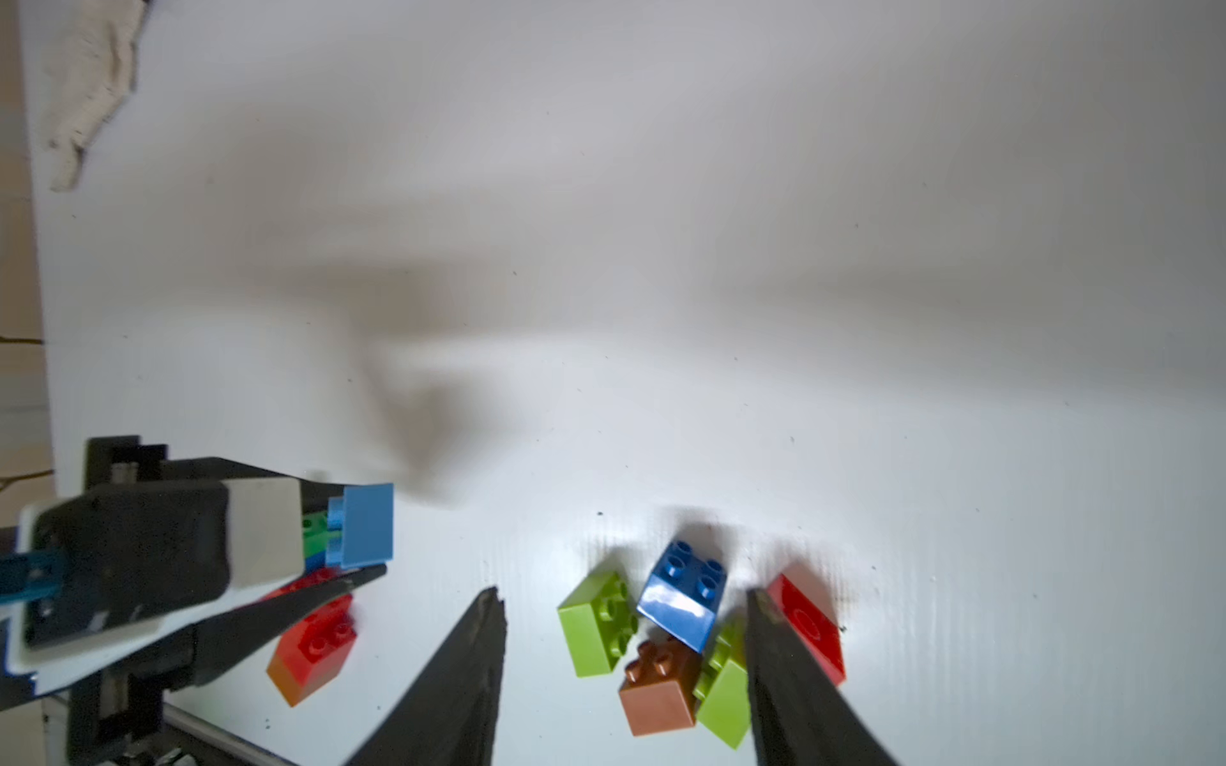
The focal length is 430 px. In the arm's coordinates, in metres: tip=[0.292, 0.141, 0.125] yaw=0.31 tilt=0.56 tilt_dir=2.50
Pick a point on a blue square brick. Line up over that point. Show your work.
Blue square brick: at (683, 592)
Going straight down, the gripper lands at: (706, 485)
Error right in the image ≈ -0.005 m
Error up in the image ≈ -0.035 m
Image right, in the arm's axes = (cos(yaw), sin(yaw)) = (cos(0.31), sin(0.31)) = (0.952, 0.305)
Image up, in the arm's axes = (-sin(yaw), cos(yaw)) = (-0.305, 0.952)
Move = error right × image right + error up × image up = -0.005 × (0.952, 0.305) + (-0.035) × (-0.305, 0.952) = (0.006, -0.035) m
New position = tip + move = (0.292, 0.141) + (0.006, -0.035) = (0.298, 0.106) m
Distance to move = √(0.006² + (-0.035)²) = 0.036 m
Lined up before moving (within 0.02 m)? 0.036 ≥ 0.02, so no
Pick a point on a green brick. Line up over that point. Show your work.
Green brick: at (597, 615)
Going straight down, the gripper lands at: (706, 485)
Error right in the image ≈ -0.046 m
Error up in the image ≈ -0.055 m
Image right, in the arm's axes = (cos(yaw), sin(yaw)) = (cos(0.31), sin(0.31)) = (0.952, 0.305)
Image up, in the arm's axes = (-sin(yaw), cos(yaw)) = (-0.305, 0.952)
Move = error right × image right + error up × image up = -0.046 × (0.952, 0.305) + (-0.055) × (-0.305, 0.952) = (-0.027, -0.066) m
New position = tip + move = (0.292, 0.141) + (-0.027, -0.066) = (0.265, 0.075) m
Distance to move = √((-0.027)² + (-0.066)²) = 0.071 m
Lined up before moving (within 0.02 m)? 0.071 ≥ 0.02, so no
